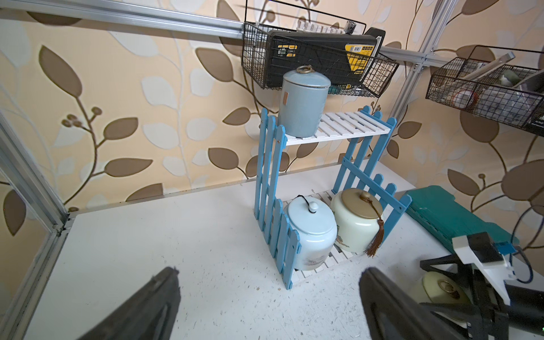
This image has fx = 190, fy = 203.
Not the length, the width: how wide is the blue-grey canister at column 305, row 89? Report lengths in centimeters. 7.4 centimeters
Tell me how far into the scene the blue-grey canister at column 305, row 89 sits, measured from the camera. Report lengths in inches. 11.4 inches
